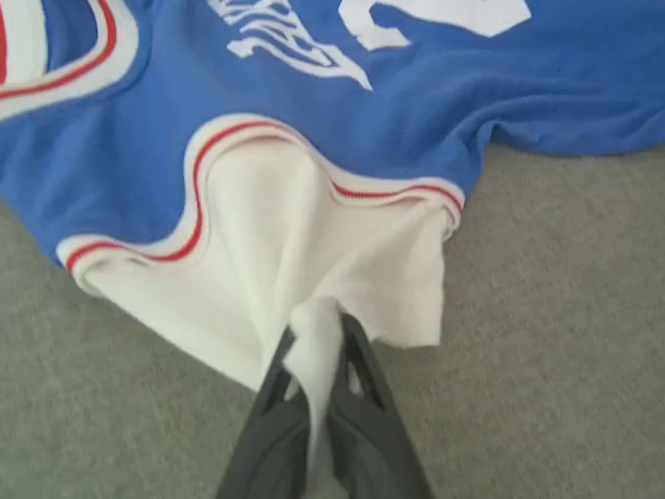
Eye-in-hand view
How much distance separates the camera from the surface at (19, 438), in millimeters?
143 millimeters from the camera.
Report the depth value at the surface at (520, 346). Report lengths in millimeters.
Close to 177 millimeters.
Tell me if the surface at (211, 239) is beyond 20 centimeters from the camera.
no
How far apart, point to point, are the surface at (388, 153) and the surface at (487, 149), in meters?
Just about 0.052 meters.
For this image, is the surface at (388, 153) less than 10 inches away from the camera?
yes
